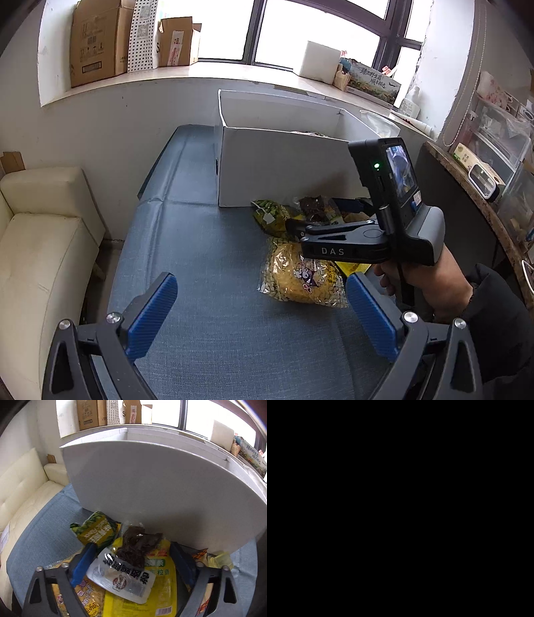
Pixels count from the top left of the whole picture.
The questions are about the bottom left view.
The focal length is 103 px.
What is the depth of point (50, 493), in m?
0.638
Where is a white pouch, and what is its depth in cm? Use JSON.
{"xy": [122, 580], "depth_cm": 9.1}
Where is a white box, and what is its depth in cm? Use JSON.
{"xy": [158, 493], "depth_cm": 8.8}
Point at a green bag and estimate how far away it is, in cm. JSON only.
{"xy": [95, 530], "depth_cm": 12.1}
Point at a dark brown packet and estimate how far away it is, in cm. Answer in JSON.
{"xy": [138, 547], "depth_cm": 10.4}
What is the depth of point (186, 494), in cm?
7.5
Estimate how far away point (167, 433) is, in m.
0.176
